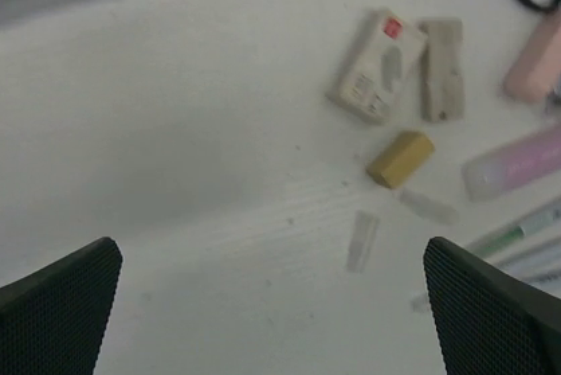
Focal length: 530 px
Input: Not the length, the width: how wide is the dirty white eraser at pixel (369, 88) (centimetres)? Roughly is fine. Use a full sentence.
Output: Side to side, the width of the dirty white eraser at pixel (369, 88) is about 3 cm.
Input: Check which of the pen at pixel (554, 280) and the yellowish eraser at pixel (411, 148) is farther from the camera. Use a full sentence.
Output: For the pen at pixel (554, 280) versus the yellowish eraser at pixel (411, 148), the deeper object is the pen.
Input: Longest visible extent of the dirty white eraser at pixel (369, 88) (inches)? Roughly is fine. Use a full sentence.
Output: In real life, the dirty white eraser at pixel (369, 88) is about 2 in long.
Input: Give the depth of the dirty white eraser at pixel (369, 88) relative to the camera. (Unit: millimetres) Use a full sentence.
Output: The camera sees the dirty white eraser at pixel (369, 88) at a depth of 270 mm.
